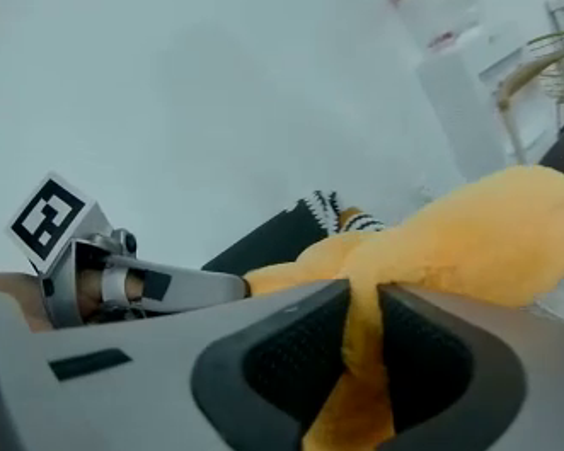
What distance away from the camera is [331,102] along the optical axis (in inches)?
31.20

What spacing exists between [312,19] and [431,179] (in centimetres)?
76.6

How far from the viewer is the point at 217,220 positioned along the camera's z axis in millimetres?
919

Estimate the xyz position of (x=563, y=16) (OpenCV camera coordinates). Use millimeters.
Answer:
(1478, -1080, 517)

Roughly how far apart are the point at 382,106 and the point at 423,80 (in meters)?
0.194

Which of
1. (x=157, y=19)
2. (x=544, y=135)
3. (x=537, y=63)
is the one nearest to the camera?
(x=537, y=63)

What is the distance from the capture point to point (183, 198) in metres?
0.897

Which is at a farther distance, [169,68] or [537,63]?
[169,68]

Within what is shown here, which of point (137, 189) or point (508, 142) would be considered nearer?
point (508, 142)

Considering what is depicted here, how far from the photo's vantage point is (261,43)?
73.1cm

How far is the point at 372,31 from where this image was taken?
2.295 feet

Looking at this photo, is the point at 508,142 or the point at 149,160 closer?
the point at 508,142

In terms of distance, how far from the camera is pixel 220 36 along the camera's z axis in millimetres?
725

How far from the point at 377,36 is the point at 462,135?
49.5 cm

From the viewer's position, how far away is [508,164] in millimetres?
592

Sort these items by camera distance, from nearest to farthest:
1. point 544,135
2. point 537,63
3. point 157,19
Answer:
point 537,63, point 544,135, point 157,19

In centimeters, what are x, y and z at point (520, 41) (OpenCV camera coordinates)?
(74.4, -56.7, 43.7)

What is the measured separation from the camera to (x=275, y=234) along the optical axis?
0.867 meters

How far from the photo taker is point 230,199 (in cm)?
89.8

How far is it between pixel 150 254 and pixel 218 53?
0.731 metres

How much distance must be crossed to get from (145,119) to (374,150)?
79.9 cm

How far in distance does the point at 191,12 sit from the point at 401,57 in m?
0.774

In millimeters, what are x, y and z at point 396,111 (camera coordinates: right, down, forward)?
(402, -408, 796)
